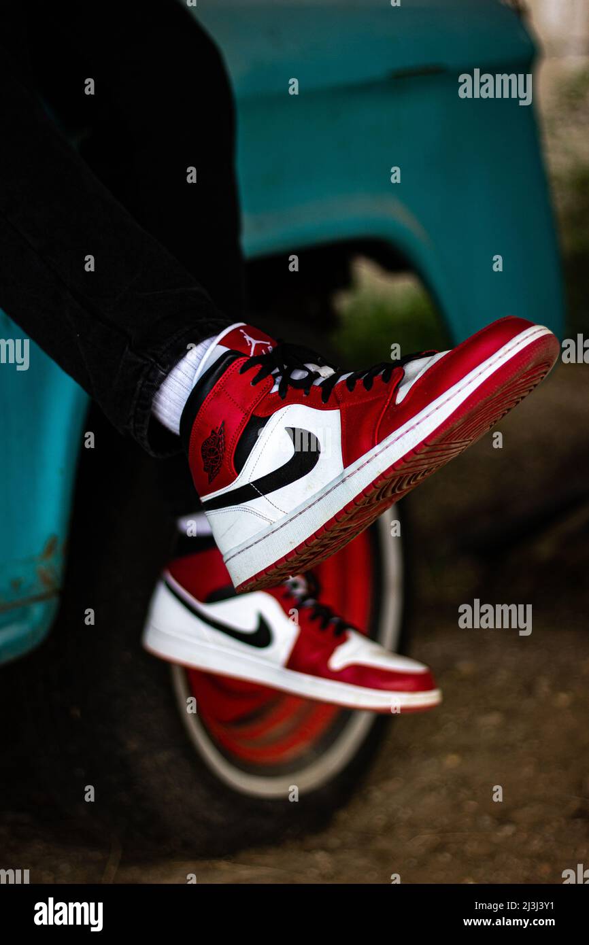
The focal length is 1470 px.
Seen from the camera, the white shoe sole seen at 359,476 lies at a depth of 1.06 meters.
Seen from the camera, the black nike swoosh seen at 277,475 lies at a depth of 1.09 meters.
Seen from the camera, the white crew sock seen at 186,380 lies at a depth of 1.08 meters.
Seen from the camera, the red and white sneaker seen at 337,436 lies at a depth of 1.08 meters.
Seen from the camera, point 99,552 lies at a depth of 1.36 meters.
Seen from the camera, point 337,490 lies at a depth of 1.07 meters.
